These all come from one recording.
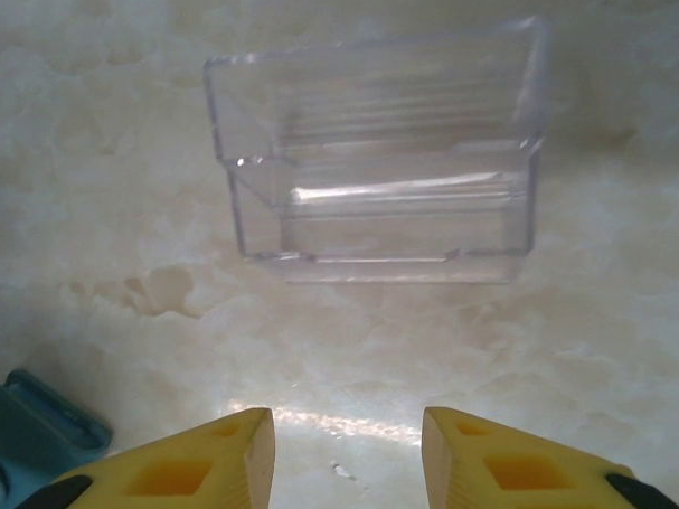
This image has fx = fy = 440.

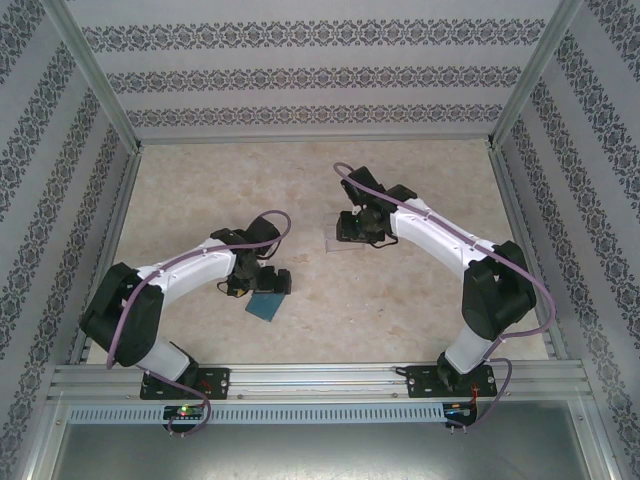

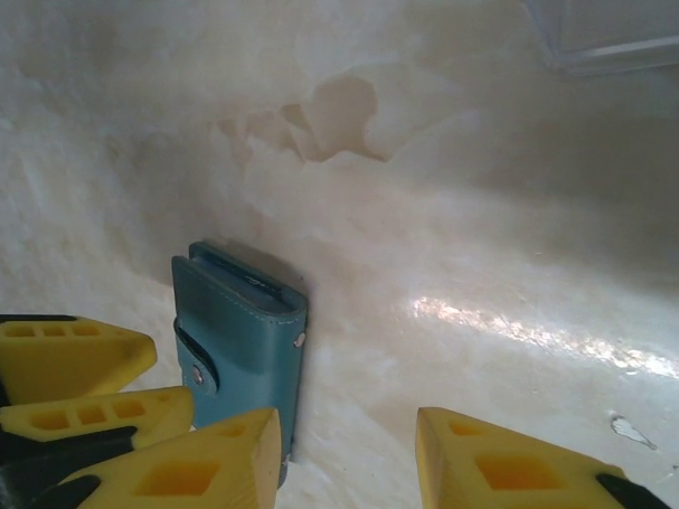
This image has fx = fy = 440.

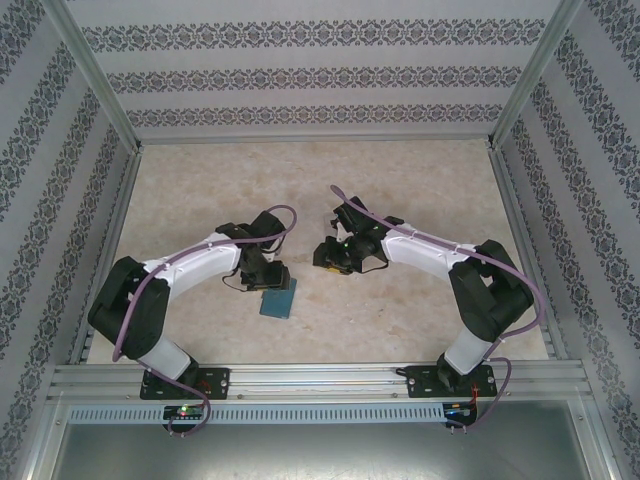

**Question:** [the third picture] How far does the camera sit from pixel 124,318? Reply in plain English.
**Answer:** The camera is 29.3 cm from pixel 124,318.

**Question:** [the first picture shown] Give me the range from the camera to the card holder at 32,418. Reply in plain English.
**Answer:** It's 23.3 cm away.

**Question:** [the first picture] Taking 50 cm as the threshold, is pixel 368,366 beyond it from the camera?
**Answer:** no

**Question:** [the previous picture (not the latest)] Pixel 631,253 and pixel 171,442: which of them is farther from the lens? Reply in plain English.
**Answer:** That would be pixel 631,253.

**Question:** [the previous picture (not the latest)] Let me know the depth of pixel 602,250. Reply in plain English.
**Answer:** Roughly 11.1 cm.

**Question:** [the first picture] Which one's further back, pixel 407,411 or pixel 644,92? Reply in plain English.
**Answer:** The more distant is pixel 407,411.

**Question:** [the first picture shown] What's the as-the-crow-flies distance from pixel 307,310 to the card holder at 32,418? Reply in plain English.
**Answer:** Just about 16.2 cm.

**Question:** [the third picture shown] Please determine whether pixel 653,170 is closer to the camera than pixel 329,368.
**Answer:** yes

